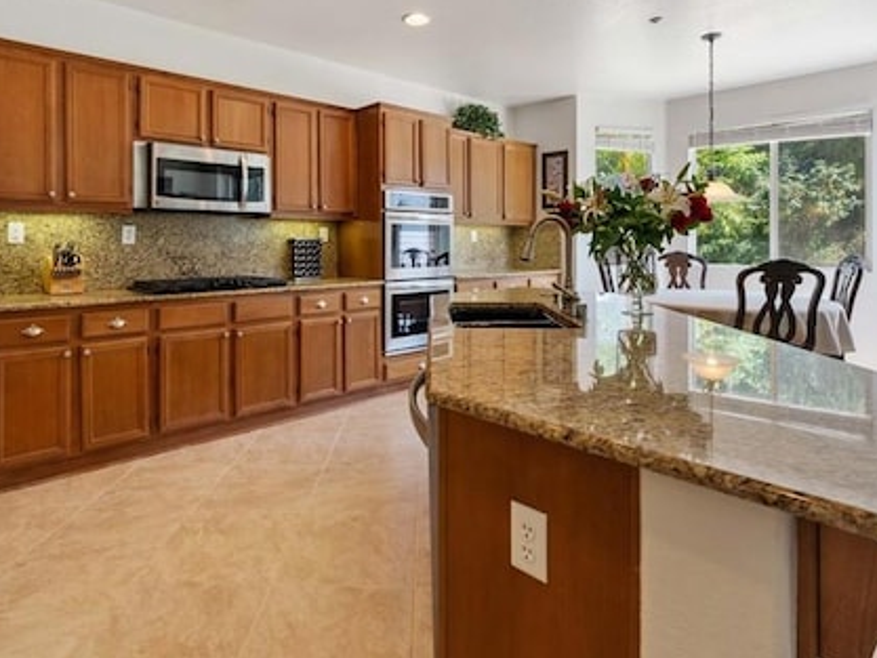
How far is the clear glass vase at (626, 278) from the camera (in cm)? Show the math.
Opposite edges: (635, 246), (635, 319)
Actual size ≈ 25.7 cm
Size in the image = 319 - 246 = 73 px
Focal length ≈ 560 px
Distance from the camera = focal length · actual size / size in the image = 560 · 25.7 / 73 = 197.2 cm
